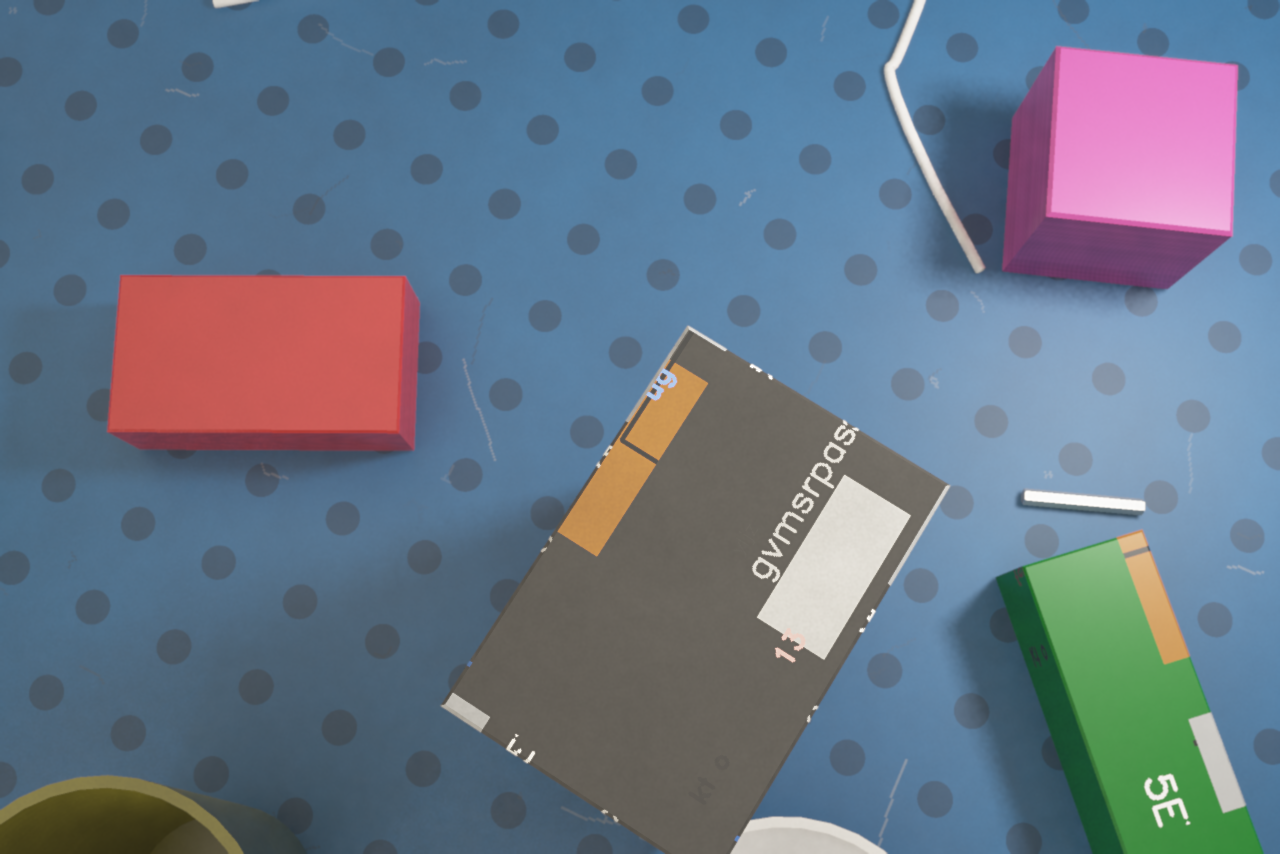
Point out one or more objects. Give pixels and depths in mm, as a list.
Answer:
- block [1121, 168]: 433 mm
- box [697, 600]: 294 mm

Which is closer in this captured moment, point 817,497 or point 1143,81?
point 817,497

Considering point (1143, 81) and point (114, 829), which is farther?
point (1143, 81)

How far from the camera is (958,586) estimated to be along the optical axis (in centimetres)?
46.4

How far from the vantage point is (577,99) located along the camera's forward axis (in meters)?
0.499

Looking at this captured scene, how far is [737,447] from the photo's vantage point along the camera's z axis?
30.1 centimetres

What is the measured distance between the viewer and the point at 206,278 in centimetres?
45.4

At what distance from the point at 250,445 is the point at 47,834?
0.460 ft

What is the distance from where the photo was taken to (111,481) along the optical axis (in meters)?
0.472

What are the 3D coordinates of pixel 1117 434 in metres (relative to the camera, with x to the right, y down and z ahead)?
(0.160, 0.003, 0.474)

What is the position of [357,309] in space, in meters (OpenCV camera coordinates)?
(-0.090, -0.038, 0.452)

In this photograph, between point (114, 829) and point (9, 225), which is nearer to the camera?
point (114, 829)

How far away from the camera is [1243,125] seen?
0.496m

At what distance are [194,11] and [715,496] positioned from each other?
31.8 cm

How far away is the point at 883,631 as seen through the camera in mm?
461

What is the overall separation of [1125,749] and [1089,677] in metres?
0.023

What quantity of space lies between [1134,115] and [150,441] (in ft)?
1.079

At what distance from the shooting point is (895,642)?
0.460 metres
